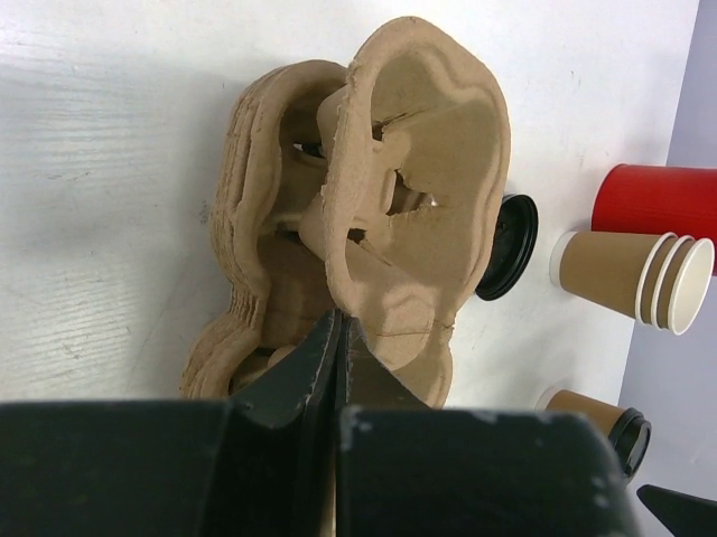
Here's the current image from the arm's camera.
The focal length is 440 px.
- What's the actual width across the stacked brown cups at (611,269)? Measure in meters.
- ~0.075m
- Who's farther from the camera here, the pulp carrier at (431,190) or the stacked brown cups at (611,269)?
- The stacked brown cups
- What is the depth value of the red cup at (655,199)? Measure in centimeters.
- ~44.3cm
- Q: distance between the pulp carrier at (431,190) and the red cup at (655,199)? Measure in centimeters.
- ~36.6cm
